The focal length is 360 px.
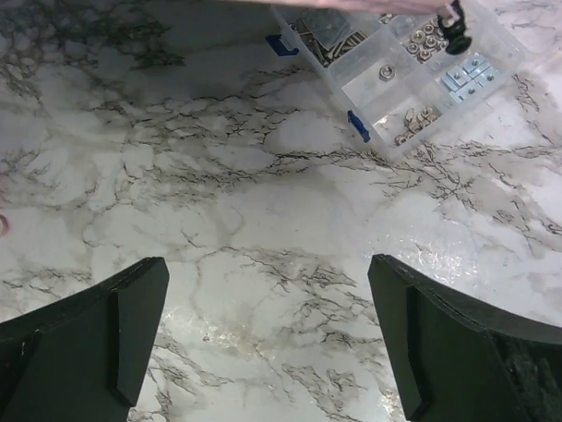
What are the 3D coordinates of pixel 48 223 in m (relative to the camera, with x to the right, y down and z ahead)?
(-0.277, 0.014, 0.427)

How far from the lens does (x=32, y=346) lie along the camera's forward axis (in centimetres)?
6.9

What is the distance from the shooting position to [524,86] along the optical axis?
32.0 cm

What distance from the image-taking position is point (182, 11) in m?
0.43

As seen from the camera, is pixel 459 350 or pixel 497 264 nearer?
pixel 459 350

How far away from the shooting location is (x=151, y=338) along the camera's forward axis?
131 mm

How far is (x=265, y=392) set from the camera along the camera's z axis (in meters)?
0.33

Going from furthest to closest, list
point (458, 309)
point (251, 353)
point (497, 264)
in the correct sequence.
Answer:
point (251, 353), point (497, 264), point (458, 309)

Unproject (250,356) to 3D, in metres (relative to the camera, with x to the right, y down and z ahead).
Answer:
(-0.029, 0.138, 0.339)

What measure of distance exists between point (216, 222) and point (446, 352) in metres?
0.31

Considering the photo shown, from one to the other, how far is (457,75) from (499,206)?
4.95 inches

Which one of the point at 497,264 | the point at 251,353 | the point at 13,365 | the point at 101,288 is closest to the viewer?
the point at 13,365

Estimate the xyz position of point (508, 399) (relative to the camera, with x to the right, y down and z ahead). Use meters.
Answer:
(0.039, 0.032, 0.060)

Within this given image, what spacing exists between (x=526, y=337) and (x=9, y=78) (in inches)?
24.53

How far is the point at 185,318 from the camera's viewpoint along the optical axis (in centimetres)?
36.3

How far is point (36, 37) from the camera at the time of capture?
488 mm

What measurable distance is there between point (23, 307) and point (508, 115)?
546 millimetres

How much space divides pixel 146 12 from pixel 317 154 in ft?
0.96

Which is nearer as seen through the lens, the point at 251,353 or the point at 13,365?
the point at 13,365

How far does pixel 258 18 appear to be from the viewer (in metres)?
0.41

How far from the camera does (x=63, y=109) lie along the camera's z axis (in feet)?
1.49

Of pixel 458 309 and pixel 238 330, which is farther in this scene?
pixel 238 330

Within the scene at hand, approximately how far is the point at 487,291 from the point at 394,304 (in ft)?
0.75
